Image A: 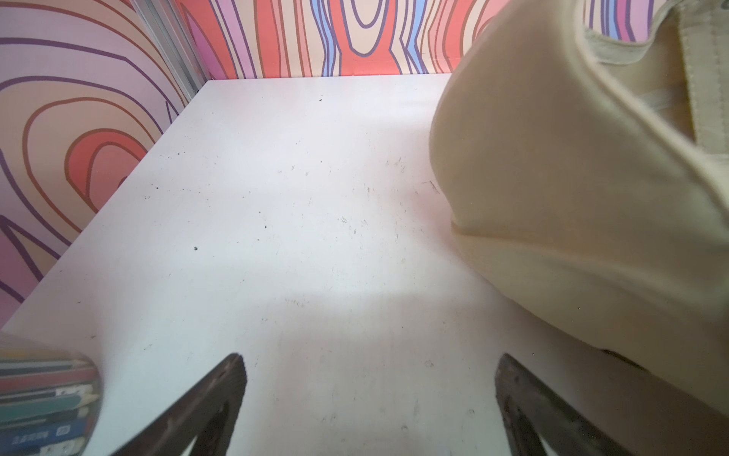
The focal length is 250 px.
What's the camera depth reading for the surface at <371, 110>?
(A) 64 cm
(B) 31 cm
B
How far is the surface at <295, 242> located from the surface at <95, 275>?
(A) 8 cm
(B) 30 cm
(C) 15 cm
C
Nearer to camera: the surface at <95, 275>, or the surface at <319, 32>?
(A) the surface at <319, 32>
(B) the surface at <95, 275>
B
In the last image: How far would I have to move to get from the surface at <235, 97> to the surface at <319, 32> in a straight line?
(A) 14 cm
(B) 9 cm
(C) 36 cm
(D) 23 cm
A
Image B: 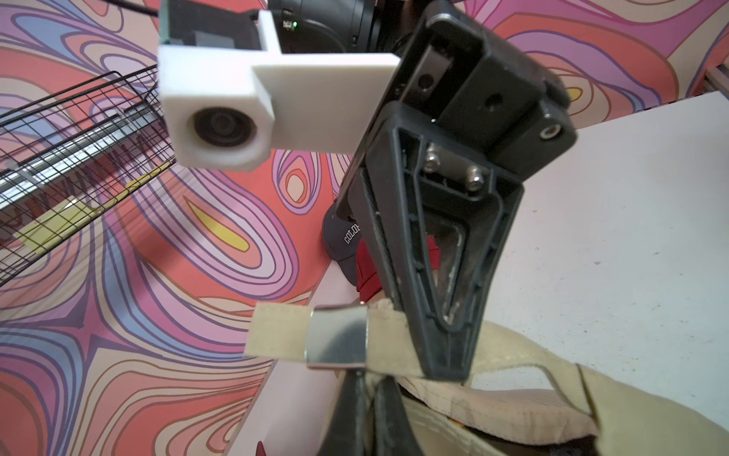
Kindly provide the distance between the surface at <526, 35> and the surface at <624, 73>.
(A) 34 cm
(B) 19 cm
B
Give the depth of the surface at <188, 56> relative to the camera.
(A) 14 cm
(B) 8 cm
B
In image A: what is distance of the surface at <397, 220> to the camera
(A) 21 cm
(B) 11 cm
A
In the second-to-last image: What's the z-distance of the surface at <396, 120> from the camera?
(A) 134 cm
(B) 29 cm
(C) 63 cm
B
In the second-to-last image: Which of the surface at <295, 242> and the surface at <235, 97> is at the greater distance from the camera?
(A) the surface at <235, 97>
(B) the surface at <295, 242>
A
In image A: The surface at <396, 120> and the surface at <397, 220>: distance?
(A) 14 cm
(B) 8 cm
A
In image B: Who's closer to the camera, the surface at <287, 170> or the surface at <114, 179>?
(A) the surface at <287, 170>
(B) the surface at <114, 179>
B
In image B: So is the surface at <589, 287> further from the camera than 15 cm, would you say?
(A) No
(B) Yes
B
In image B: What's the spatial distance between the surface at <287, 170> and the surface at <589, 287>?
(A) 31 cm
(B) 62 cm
B
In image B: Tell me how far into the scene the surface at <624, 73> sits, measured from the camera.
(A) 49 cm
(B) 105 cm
A
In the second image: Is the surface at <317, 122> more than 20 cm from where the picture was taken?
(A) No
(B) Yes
A
